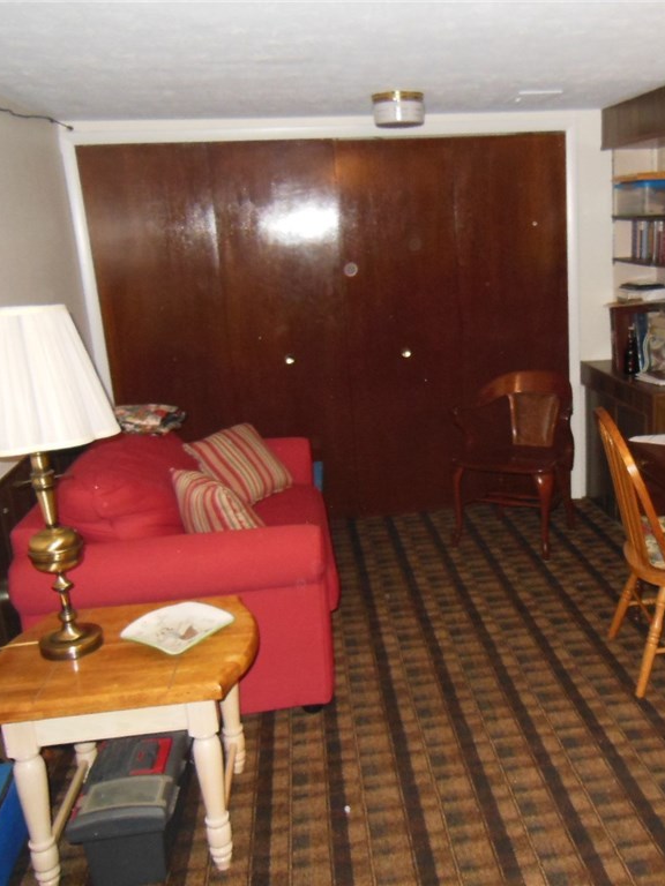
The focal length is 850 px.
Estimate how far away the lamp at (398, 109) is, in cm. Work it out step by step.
Opposite edges: (371, 110), (425, 110)
Physical span ~ 23.3 cm
Span in the image = 425 - 371 = 54 px
Distance = focal length * physical span / span in the image = 850 * 23.3 / 54 = 366.8 cm
